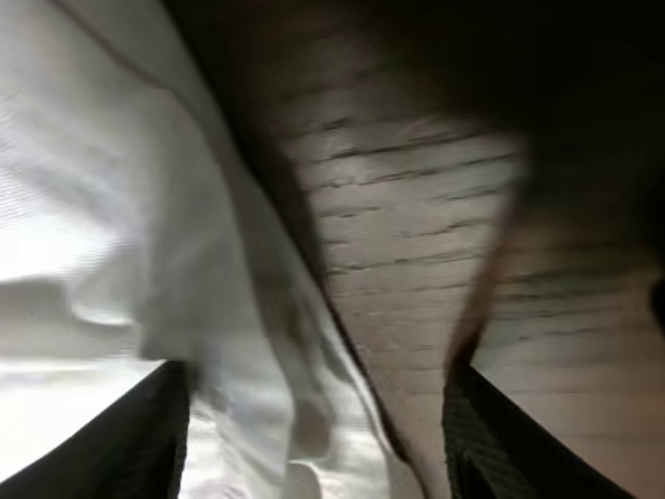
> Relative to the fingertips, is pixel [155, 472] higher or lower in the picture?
Lower.
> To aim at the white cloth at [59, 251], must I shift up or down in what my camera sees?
Up.
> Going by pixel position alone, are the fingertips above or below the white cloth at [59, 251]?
Below.
